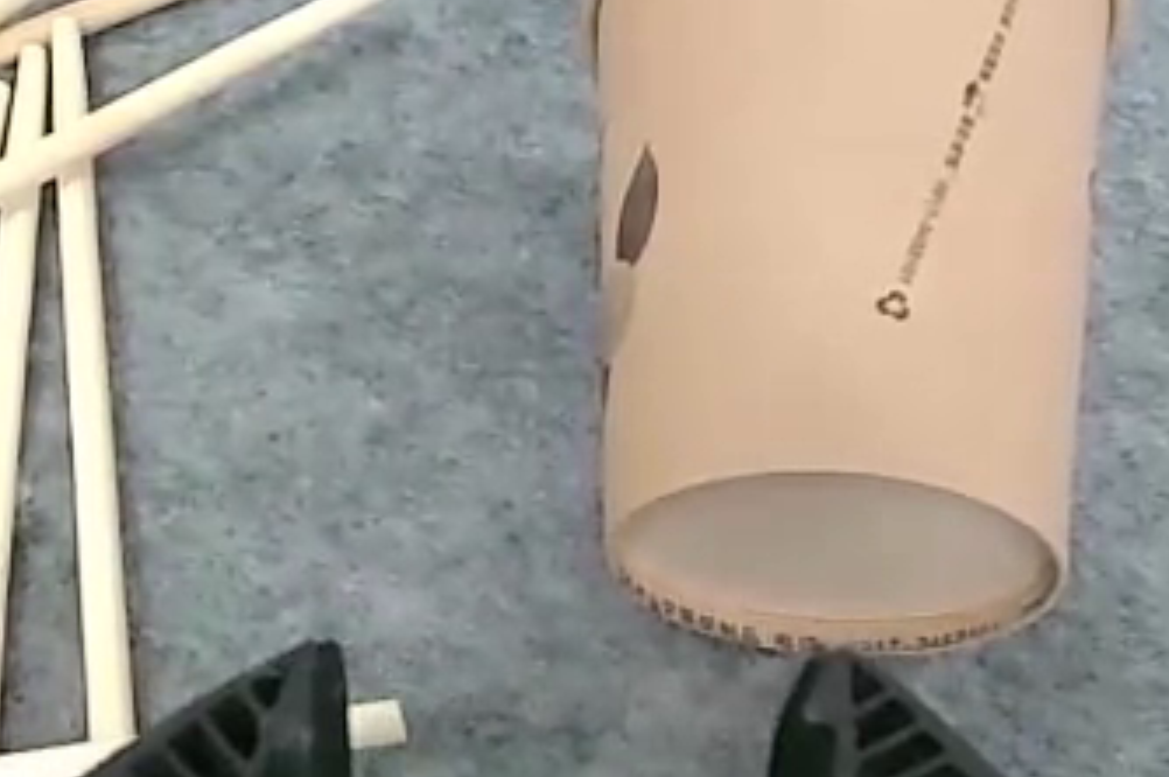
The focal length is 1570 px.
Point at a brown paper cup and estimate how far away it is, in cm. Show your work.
Pixel: (859, 19)
Edges: (603, 238), (1086, 238)
Size in the image = 1086 - 603 = 483 px
Real size ~ 5.5 cm
Distance from the camera = focal length * real size / size in the image = 1570 * 5.5 / 483 = 17.9 cm
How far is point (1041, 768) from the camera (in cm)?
19.8
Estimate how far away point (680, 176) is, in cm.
18.1
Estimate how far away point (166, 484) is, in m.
0.206
